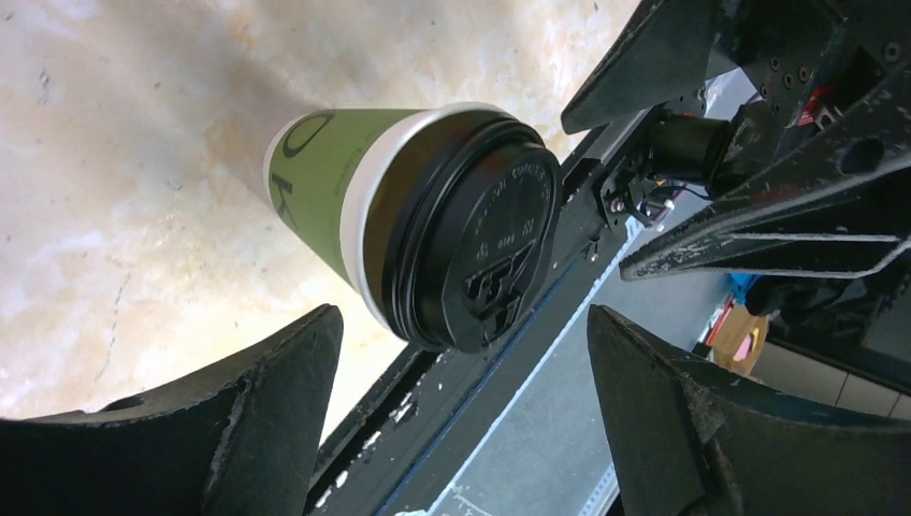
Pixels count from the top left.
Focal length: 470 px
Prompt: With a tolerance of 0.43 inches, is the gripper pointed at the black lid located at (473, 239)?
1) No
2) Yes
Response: 1

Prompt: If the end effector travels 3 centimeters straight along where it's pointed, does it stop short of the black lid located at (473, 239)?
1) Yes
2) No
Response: 2

